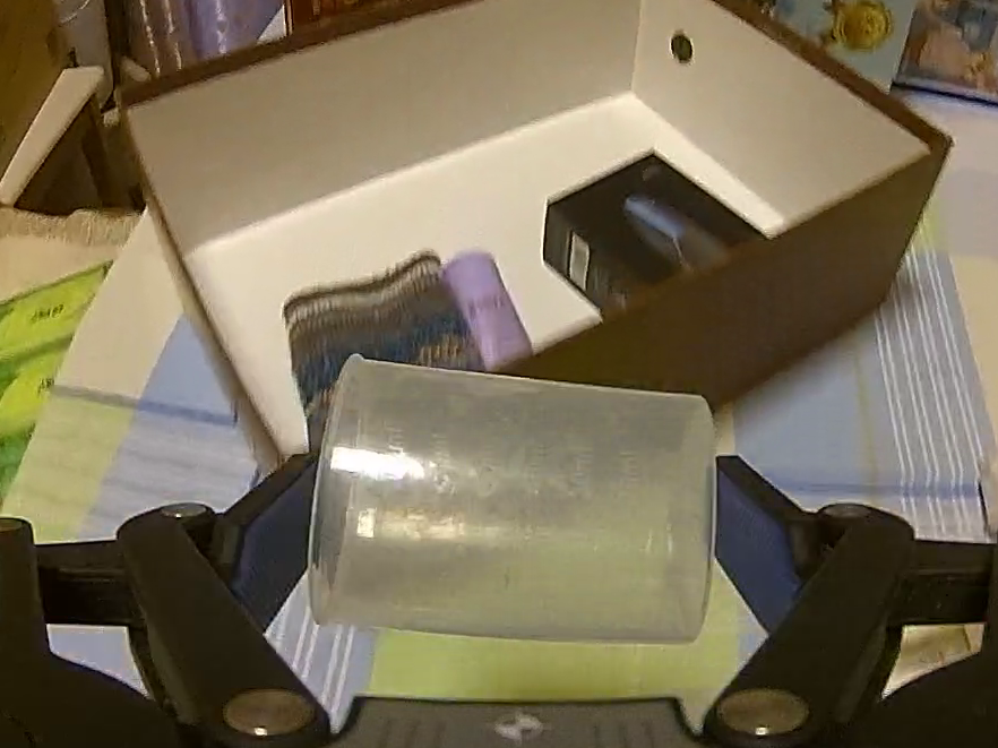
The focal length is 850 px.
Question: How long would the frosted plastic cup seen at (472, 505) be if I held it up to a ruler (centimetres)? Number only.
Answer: 6.7

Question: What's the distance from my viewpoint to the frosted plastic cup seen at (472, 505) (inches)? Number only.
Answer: 5.3

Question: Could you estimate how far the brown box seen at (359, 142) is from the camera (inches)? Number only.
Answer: 19.3

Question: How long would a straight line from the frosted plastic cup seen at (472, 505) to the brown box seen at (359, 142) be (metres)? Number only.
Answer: 0.382

